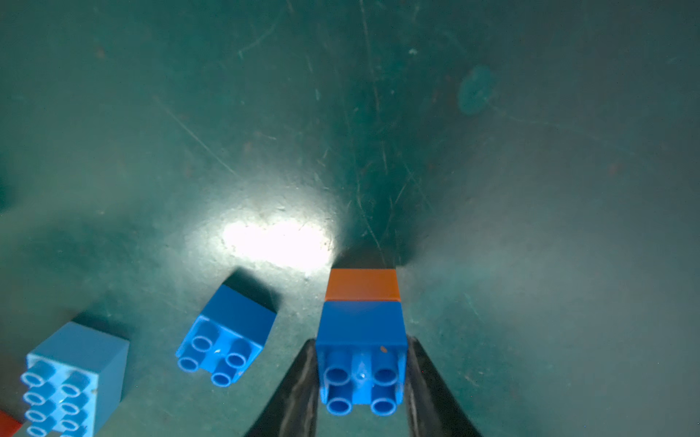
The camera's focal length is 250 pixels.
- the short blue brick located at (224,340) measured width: 3.2 centimetres.
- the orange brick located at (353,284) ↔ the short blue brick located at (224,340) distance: 6.6 centimetres.
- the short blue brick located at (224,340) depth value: 11.5 centimetres.
